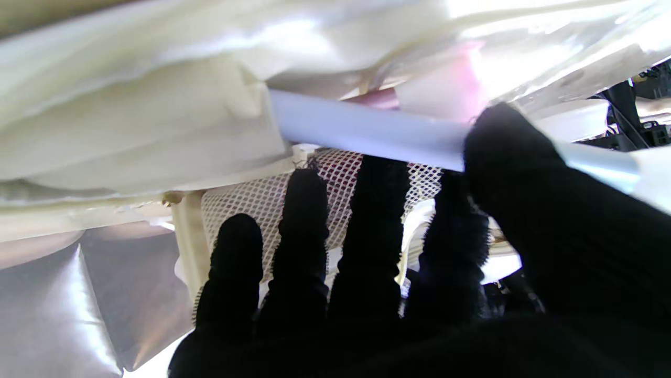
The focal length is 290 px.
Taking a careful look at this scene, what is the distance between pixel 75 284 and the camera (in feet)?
1.330

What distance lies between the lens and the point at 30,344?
33.8 cm

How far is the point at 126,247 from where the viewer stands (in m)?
0.494

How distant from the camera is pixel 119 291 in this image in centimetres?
45.6

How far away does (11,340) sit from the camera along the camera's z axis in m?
0.325

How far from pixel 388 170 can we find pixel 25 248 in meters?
0.495

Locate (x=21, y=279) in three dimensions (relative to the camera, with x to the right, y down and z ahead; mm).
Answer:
(-397, 115, 354)

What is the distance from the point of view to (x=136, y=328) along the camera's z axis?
0.458 metres

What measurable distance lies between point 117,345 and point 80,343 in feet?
0.169

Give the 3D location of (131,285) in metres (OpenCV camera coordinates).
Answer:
(-0.343, 0.164, 0.477)

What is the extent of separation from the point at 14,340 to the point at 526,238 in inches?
20.58

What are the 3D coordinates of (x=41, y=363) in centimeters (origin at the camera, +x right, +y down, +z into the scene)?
(-35.9, 21.3, 34.0)

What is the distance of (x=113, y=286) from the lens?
0.451 meters

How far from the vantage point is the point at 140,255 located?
51.4 cm

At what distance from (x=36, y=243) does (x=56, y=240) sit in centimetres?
2.5

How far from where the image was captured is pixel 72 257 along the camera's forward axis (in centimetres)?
41.5
